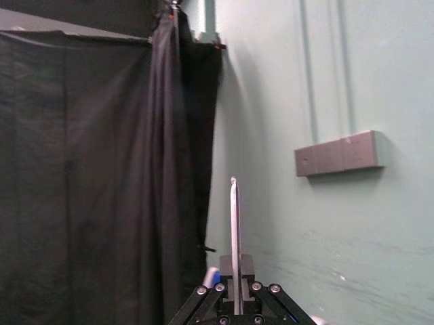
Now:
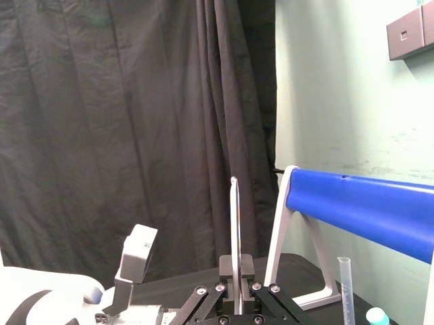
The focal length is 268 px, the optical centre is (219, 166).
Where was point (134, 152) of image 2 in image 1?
[64, 222]
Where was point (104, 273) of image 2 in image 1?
out of view
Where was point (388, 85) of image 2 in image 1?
[296, 193]
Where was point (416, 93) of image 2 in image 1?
[314, 204]
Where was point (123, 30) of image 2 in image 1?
[75, 104]
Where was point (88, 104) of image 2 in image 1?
[22, 169]
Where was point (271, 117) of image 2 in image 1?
[205, 199]
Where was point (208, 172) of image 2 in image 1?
[140, 250]
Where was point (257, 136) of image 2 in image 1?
[190, 221]
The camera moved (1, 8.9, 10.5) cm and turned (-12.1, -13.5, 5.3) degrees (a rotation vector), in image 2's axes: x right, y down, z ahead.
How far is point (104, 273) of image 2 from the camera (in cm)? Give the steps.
Same point in image 1: out of view, so can't triangulate
Estimated depth ~ 116.7 cm
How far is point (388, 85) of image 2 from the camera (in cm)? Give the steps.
Same point in image 1: (296, 193)
Lens distortion: small
With the camera's turn undone = (296, 193) rotated by (12.1, 13.5, -5.3) degrees = (371, 125)
Parallax in y = 125 - 85 = 40 px
Pixels from centre = 125 - 166 = -41 px
Depth = (focal length * move down - pixels from centre * move ahead) / parallax = (268 * 8.9 - (-41) * 10.5) / 40 = (2385.2 - (-430.5)) / 40 = 2815.7 / 40 = 70.4 cm
